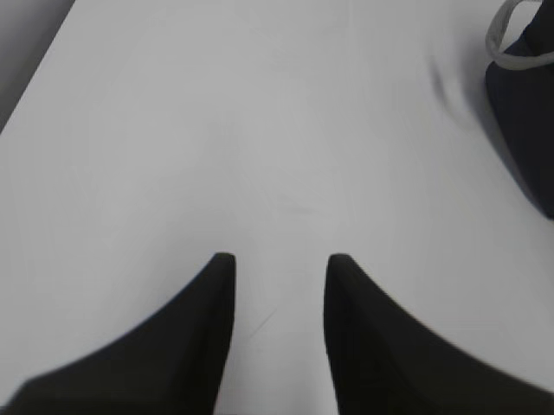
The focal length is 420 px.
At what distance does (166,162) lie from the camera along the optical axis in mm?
365

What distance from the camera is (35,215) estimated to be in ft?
1.078

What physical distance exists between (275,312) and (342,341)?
214 millimetres

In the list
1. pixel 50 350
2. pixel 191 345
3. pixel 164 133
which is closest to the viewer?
pixel 191 345

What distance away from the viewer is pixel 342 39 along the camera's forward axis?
48.2 cm

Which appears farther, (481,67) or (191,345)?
(481,67)

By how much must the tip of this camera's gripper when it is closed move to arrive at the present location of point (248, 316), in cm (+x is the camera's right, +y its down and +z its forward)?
(-2.3, 5.6, 18.2)

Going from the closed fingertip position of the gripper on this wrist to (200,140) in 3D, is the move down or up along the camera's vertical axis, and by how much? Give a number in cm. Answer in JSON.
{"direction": "up", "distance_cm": 7.9}

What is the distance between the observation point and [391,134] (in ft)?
1.351

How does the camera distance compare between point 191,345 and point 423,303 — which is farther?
point 423,303

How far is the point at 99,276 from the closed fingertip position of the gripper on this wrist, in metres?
0.227

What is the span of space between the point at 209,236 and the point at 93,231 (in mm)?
87

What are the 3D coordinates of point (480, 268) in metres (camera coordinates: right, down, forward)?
(0.160, 0.059, 0.337)

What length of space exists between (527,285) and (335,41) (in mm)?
312

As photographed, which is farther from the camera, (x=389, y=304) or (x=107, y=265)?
(x=107, y=265)

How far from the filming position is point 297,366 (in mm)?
286

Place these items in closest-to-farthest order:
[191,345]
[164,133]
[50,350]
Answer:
[191,345], [50,350], [164,133]

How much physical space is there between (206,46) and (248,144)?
0.458 ft

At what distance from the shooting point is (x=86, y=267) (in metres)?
0.309

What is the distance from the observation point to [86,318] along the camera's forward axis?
0.949 feet

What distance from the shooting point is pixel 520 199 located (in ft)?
1.232

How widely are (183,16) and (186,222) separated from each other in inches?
10.39

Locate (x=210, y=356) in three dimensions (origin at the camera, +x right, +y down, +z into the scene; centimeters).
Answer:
(-1.3, 3.2, 8.4)

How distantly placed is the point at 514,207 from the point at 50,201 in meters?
0.383

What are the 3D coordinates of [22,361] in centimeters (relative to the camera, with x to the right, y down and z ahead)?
(-16.2, 10.8, 27.4)

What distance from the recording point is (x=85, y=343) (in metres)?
0.281

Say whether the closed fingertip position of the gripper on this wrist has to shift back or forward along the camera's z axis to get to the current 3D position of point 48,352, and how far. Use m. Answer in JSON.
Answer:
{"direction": "forward", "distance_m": 0.157}
